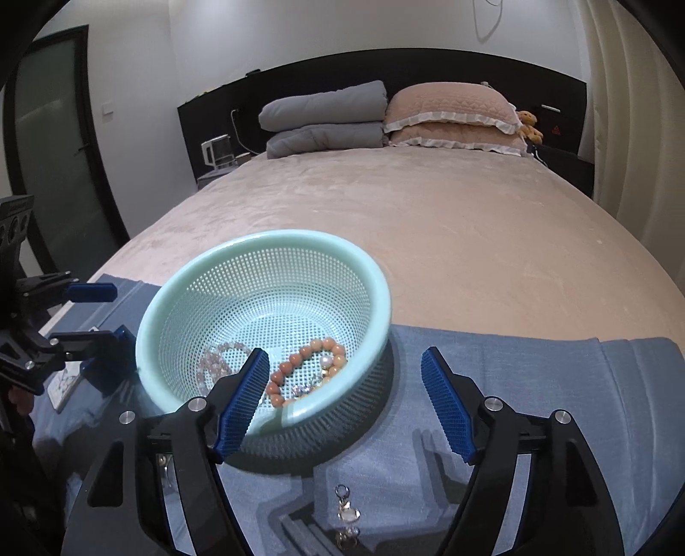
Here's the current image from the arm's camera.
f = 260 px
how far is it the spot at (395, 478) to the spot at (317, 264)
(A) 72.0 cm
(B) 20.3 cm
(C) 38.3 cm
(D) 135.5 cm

B

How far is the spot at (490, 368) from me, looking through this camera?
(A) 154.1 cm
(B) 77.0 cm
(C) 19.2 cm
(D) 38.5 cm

C

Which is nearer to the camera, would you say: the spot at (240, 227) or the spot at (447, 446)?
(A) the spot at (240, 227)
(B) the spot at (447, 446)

B

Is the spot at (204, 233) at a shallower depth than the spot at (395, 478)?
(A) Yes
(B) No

B

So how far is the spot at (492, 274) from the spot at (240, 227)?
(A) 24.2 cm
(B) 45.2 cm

B

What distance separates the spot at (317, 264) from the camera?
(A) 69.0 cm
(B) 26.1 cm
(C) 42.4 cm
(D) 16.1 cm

B

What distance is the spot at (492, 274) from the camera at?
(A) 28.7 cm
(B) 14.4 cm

A

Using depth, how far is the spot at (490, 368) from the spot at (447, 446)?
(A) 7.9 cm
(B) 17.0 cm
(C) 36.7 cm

A

